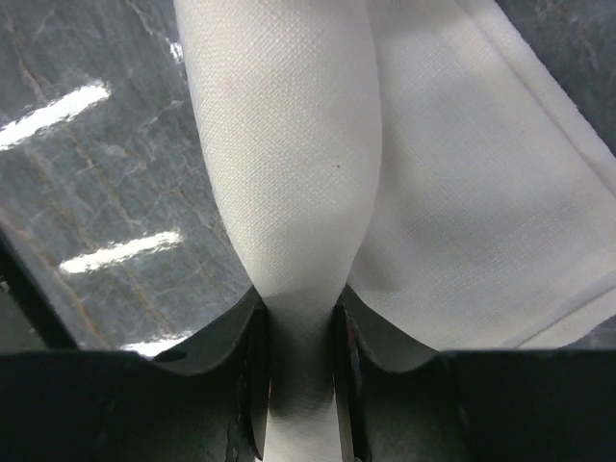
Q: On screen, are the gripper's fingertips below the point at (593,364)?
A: no
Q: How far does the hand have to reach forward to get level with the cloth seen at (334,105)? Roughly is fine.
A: 1 centimetre
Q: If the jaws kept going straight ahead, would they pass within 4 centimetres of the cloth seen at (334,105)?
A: no
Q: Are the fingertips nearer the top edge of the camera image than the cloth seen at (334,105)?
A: no
